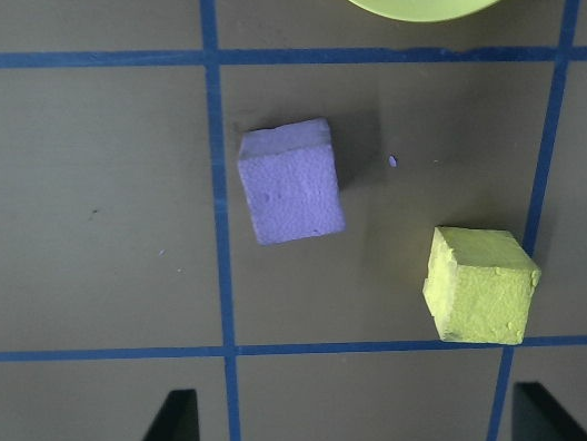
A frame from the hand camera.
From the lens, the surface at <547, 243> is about 38.7 centimeters away.
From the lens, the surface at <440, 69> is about 33.1 centimeters away.
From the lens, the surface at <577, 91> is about 33.7 centimeters away.
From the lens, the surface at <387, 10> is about 29.5 centimeters away.
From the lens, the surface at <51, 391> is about 45.1 centimeters away.
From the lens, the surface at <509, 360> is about 43.7 centimeters away.
